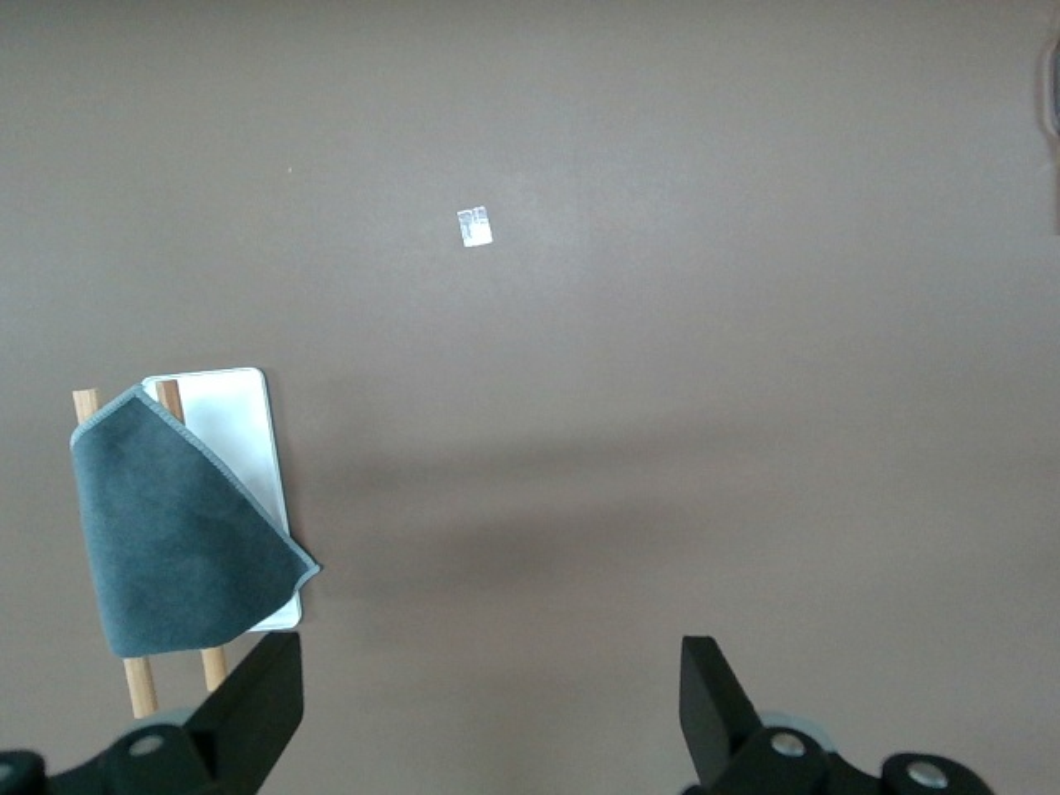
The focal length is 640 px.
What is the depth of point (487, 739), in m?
0.613
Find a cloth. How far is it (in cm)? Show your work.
Position in the image: (192, 563)
Opposite edges: (71, 452), (239, 633)
Span in the image = sqrt((239 - 71)^2 + (633 - 452)^2) = 247 px
Actual span: about 18.2 cm
Depth = focal length * actual span / span in the image = 640 * 18.2 / 247 = 47.2 cm
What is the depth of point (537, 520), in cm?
58.5
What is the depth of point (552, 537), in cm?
58.6
